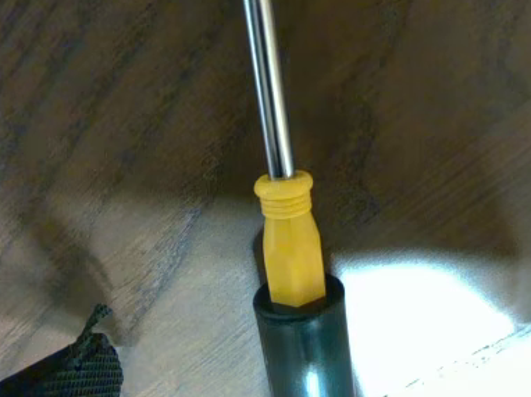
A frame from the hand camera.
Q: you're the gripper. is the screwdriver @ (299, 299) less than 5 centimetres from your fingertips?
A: yes
